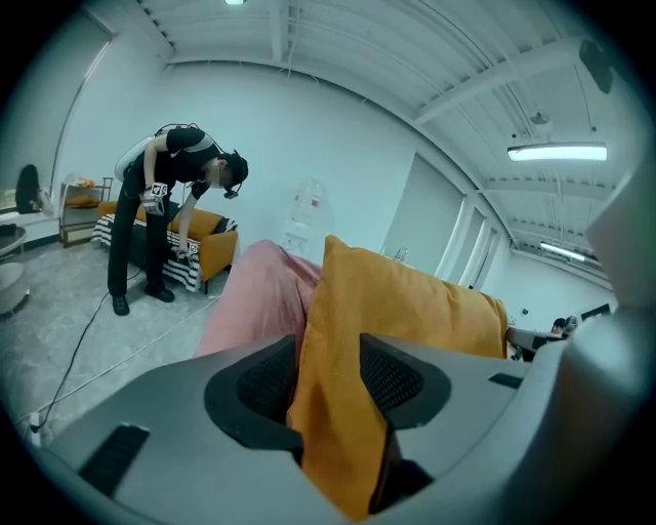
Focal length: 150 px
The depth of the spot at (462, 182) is 93 inches.
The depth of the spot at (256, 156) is 64 inches.
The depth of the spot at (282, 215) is 74 inches.
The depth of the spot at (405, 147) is 77 inches.
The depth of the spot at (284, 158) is 67 inches.
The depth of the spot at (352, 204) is 80 inches.
